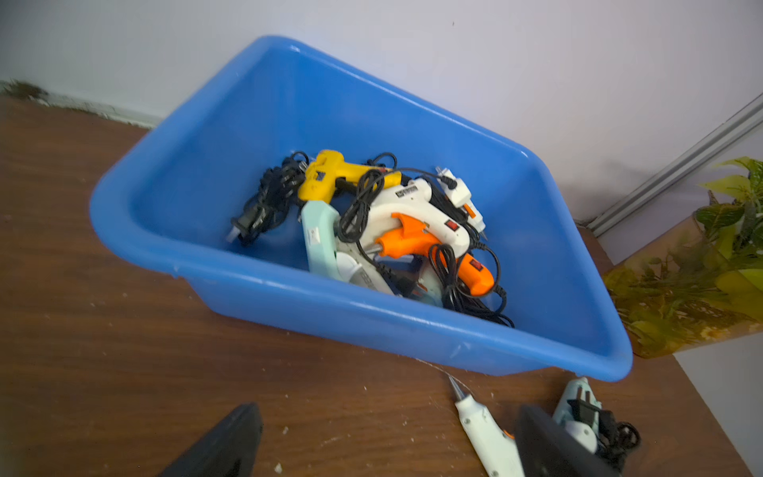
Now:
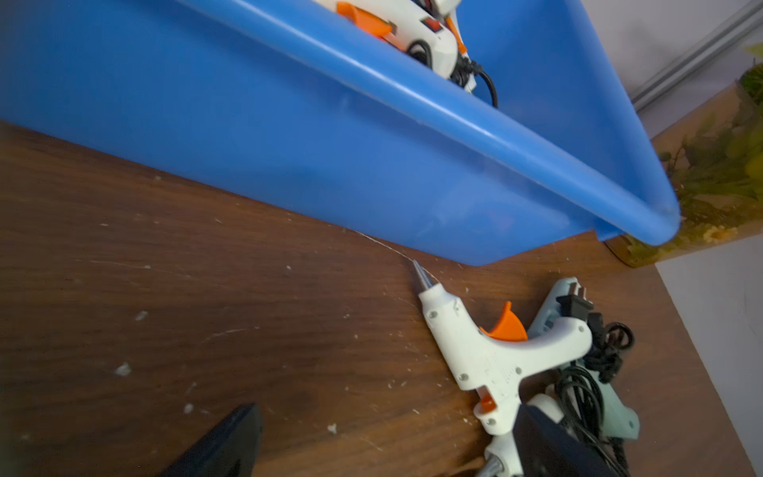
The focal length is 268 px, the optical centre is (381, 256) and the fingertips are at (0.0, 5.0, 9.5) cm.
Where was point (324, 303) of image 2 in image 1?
[389, 414]
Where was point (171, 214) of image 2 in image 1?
[296, 357]
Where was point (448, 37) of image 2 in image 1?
[463, 233]
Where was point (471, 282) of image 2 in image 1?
[495, 388]
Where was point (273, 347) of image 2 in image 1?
[360, 450]
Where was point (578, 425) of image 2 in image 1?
out of view
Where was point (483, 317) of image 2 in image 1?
[508, 418]
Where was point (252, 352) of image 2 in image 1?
[347, 454]
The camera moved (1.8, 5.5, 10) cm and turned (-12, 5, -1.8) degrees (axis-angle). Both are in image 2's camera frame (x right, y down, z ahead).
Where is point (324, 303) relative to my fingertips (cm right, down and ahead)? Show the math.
In image 1: (389, 414)
Lens distortion: small, but non-square pixels can throw off triangulation
Estimated depth ~ 17.6 cm
Right of the camera ~ -3.8 cm
Down from the camera ~ 2.9 cm
From the fingertips = (right, down, depth) - fingertips = (-3.8, 2.9, 17.6) - (0.0, 5.0, 9.5) = (-3.8, -2.1, 8.1) cm
Between the fingers? no
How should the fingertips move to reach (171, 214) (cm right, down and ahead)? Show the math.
In image 1: (296, 357)
Lens distortion: small
Without the rotation = (296, 357) rotated by (12, -5, 1.8) degrees = (273, 296)
Shift in x = 273 - 171 = 102 px
Pixels from centre = 273 - 381 = -108 px
Depth = (focal length * move right - pixels from centre * move ahead) / shift = (268 * 1.8 - (-108) * 10) / 102 = (482.4 - (-1080)) / 102 = 1562.4 / 102 = 15.3 cm
Right of the camera ~ -12.1 cm
Down from the camera ~ -2.2 cm
From the fingertips = (right, down, depth) - fingertips = (-12.1, -2.2, 15.3) - (0.0, 5.0, 9.5) = (-12.1, -7.2, 5.8) cm
Between the fingers? no
